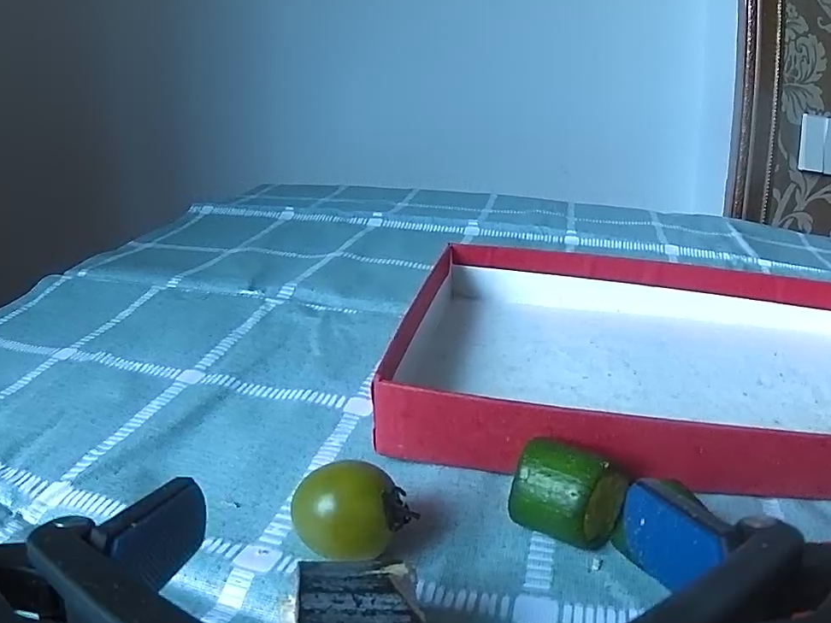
If this photo were rotated 180 degrees, which side would the red box at (745, 383) be on, right or left?
Left.
Suppose the picture is drawn on a screen starting at its bottom row. Which shows up first, the dark wooden block at (346, 610) or the green tomato at (350, 510)?
The dark wooden block.
A horizontal line sweeps up the photo from the bottom edge. Which of the dark wooden block at (346, 610) or the green tomato at (350, 510) does it touch first?
The dark wooden block.
